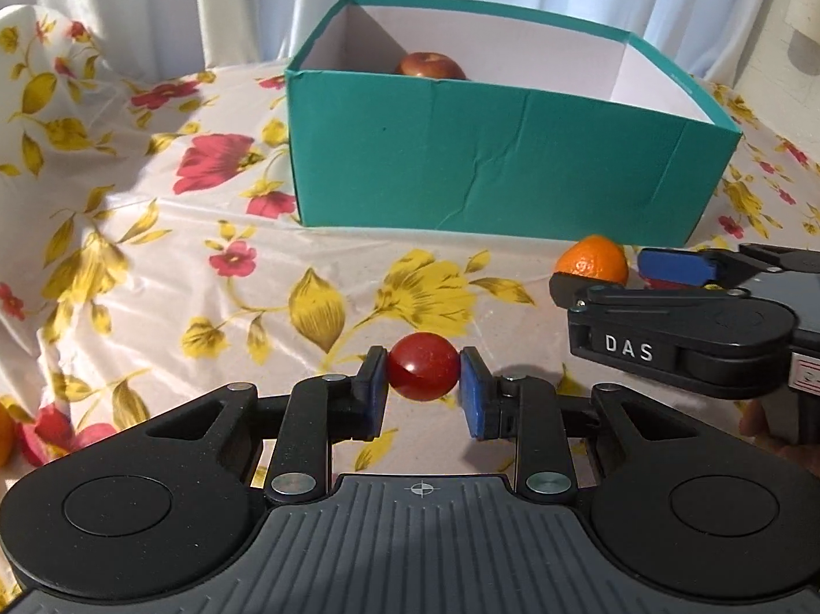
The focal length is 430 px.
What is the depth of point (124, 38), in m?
0.39
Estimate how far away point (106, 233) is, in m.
0.26
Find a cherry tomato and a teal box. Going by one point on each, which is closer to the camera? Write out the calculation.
Cherry tomato: pixel (424, 363), depth ~ 13.8 cm
Teal box: pixel (575, 131), depth ~ 22.2 cm
Depths: 13.8 < 22.2
Closer to the camera: cherry tomato
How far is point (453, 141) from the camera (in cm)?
22.9
